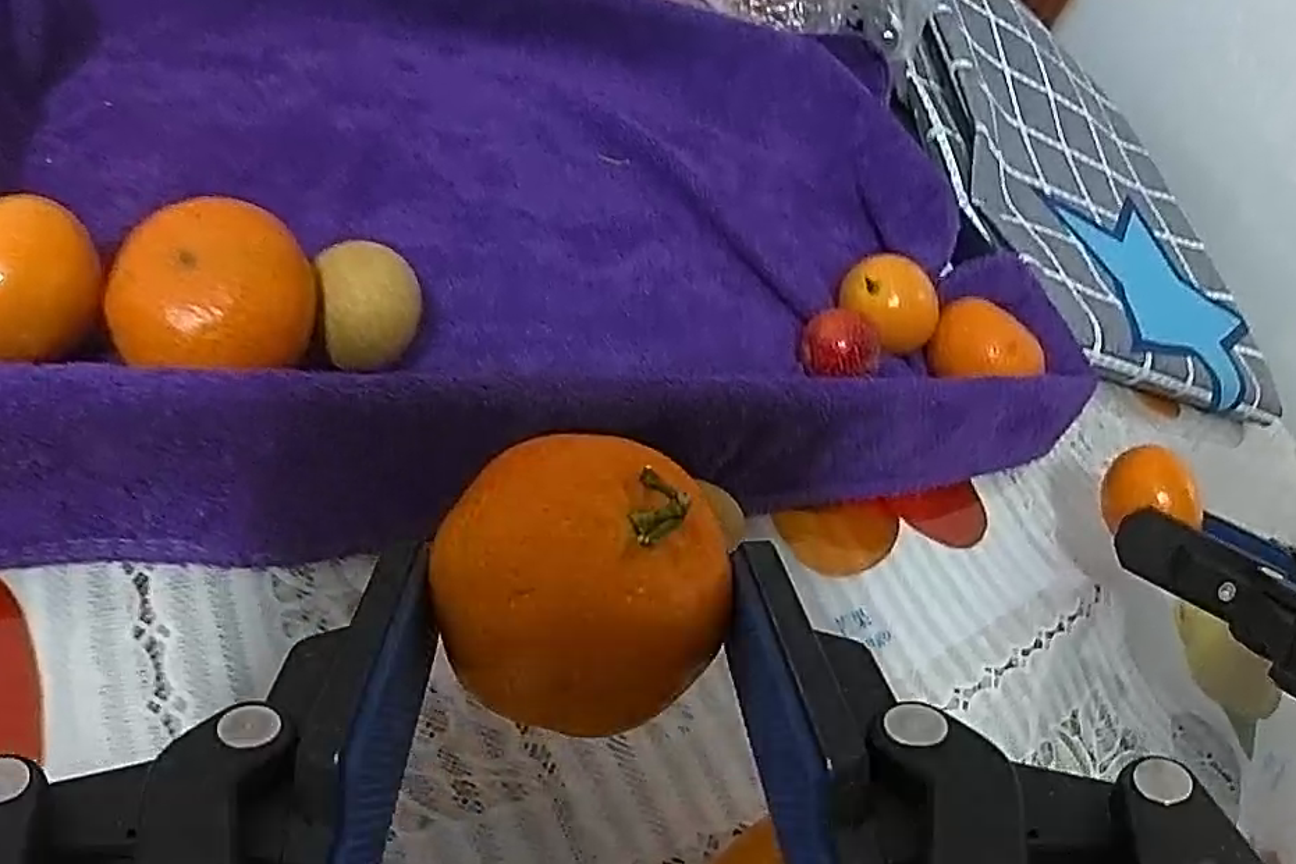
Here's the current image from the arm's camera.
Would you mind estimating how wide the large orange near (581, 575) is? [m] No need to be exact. 0.04 m
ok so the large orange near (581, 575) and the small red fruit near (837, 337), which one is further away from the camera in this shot the small red fruit
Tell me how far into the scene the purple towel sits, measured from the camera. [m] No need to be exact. 0.27 m
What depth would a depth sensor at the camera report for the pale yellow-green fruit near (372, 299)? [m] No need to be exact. 0.17 m
